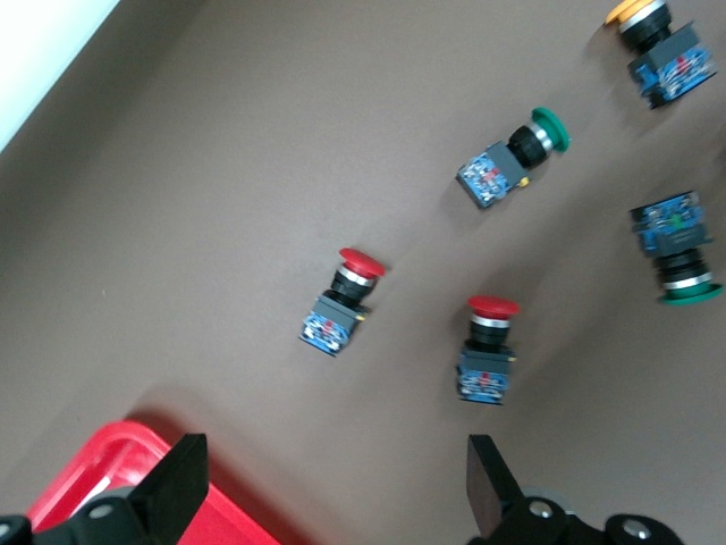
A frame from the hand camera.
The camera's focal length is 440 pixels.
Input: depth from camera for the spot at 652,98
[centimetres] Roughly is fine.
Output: 32 cm.
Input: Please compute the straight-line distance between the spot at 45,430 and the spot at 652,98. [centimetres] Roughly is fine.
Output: 57 cm.
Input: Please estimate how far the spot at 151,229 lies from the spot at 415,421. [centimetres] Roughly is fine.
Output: 27 cm.
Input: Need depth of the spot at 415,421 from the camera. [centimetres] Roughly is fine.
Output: 36 cm.
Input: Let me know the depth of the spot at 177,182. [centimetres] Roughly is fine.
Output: 36 cm.
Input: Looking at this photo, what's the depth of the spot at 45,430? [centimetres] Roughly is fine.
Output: 38 cm.
